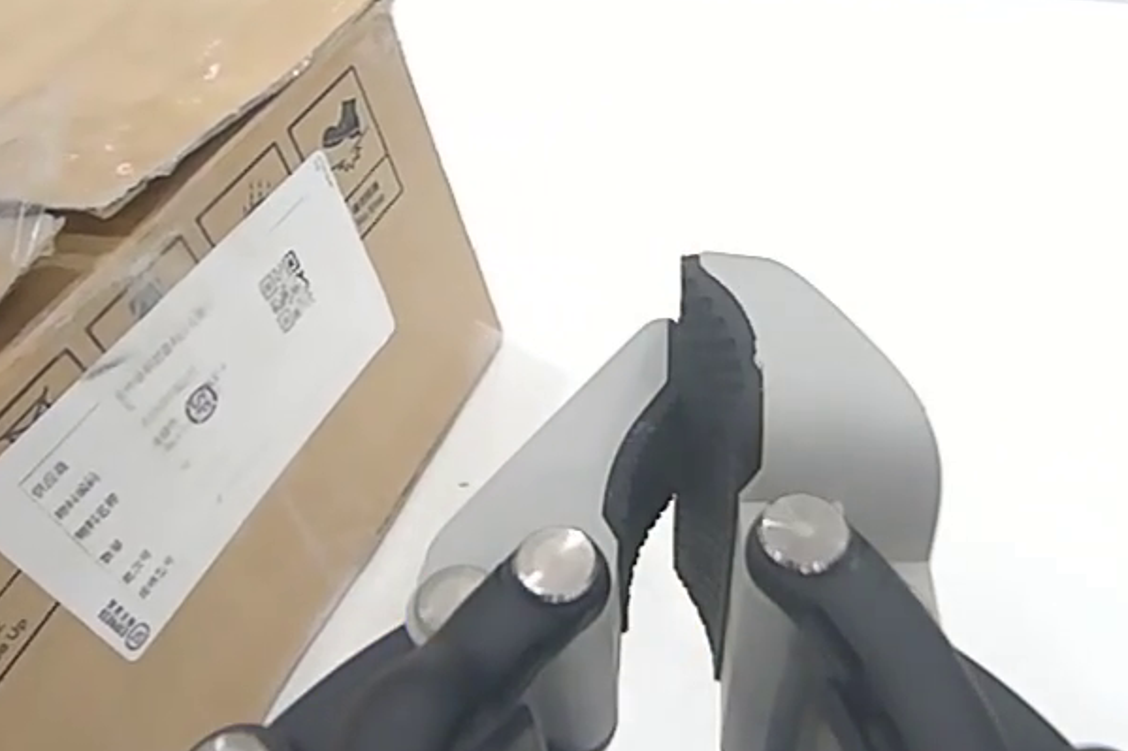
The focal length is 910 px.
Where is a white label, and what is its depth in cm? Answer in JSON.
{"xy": [181, 426], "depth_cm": 22.7}
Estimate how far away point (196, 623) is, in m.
0.246
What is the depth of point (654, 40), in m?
0.540
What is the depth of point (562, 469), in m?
0.101
